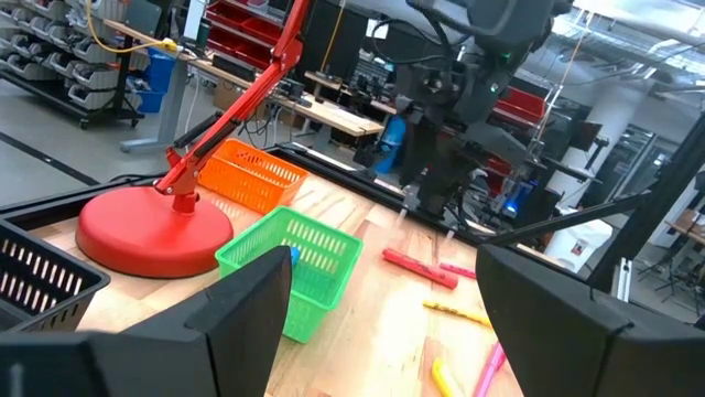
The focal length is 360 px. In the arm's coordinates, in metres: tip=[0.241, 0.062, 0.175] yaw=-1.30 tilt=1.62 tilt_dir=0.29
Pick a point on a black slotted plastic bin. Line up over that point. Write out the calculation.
Black slotted plastic bin: at (50, 282)
Where the gripper would land: below the picture
Offset right in the picture ≈ -0.181 m
Offset up in the picture ≈ 0.121 m
Picture right, in the arm's axes = (cos(yaw), sin(yaw)) = (cos(-1.30), sin(-1.30)) = (0.267, -0.964)
Picture up, in the arm's axes = (-sin(yaw), cos(yaw)) = (0.964, 0.267)
Move = offset right * picture right + offset up * picture up = -0.181 * (0.267, -0.964) + 0.121 * (0.964, 0.267) = (0.068, 0.207) m
Goal = tip + move = (0.241, 0.062) + (0.068, 0.207) = (0.309, 0.269) m
Distance to move = sqrt(0.068^2 + 0.207^2) = 0.218 m
Already lined up (within 0.02 m)? 0.218 >= 0.02, so no
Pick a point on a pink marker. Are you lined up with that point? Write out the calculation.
Pink marker: at (496, 360)
Where the gripper would land: below the picture
Offset right in the picture ≈ 0.231 m
Offset up in the picture ≈ 0.240 m
Picture right, in the arm's axes = (cos(yaw), sin(yaw)) = (cos(-1.30), sin(-1.30)) = (0.267, -0.964)
Picture up, in the arm's axes = (-sin(yaw), cos(yaw)) = (0.964, 0.267)
Move = offset right * picture right + offset up * picture up = 0.231 * (0.267, -0.964) + 0.240 * (0.964, 0.267) = (0.293, -0.159) m
Goal = tip + move = (0.241, 0.062) + (0.293, -0.159) = (0.534, -0.097) m
Distance to move = sqrt(0.293^2 + (-0.159)^2) = 0.333 m
Lined up (within 0.02 m)? 0.333 >= 0.02, so no
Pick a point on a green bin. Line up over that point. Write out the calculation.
Green bin: at (328, 247)
Where the gripper would land: below the picture
Offset right in the picture ≈ 0.008 m
Offset up in the picture ≈ 0.304 m
Picture right, in the arm's axes = (cos(yaw), sin(yaw)) = (cos(-1.30), sin(-1.30)) = (0.267, -0.964)
Picture up, in the arm's axes = (-sin(yaw), cos(yaw)) = (0.964, 0.267)
Move = offset right * picture right + offset up * picture up = 0.008 * (0.267, -0.964) + 0.304 * (0.964, 0.267) = (0.295, 0.073) m
Goal = tip + move = (0.241, 0.062) + (0.295, 0.073) = (0.536, 0.135) m
Distance to move = sqrt(0.295^2 + 0.073^2) = 0.304 m
Already lined up (within 0.02 m)? 0.304 >= 0.02, so no
